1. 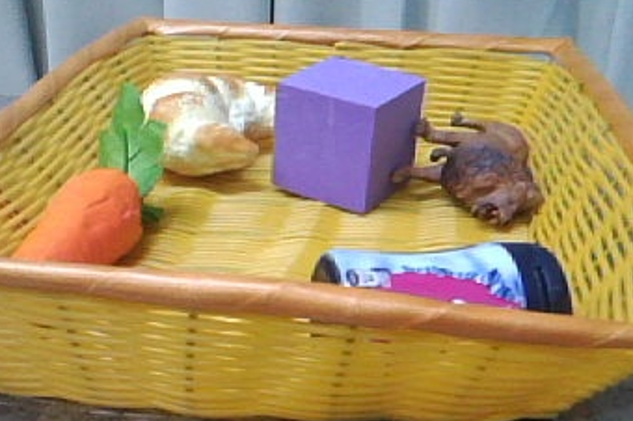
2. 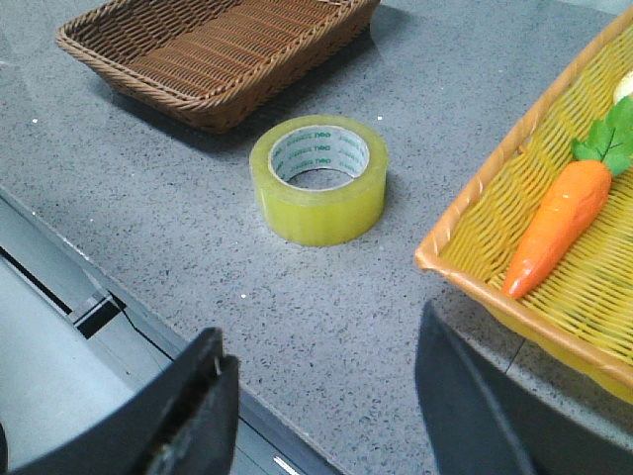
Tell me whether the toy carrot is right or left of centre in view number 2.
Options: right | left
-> right
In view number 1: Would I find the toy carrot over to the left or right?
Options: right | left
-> left
